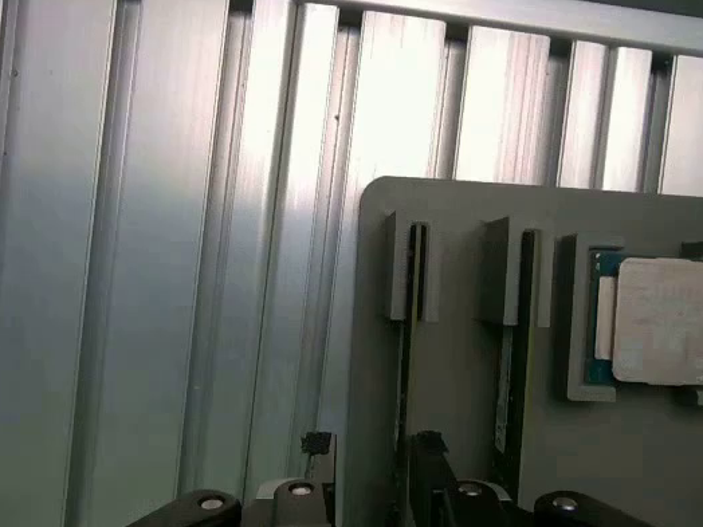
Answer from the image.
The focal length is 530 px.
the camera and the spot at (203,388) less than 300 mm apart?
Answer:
yes
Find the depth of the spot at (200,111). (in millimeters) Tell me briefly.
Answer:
About 230 mm.
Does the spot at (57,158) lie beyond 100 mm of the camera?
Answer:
yes
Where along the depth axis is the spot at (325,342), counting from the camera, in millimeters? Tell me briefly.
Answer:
229 mm from the camera.
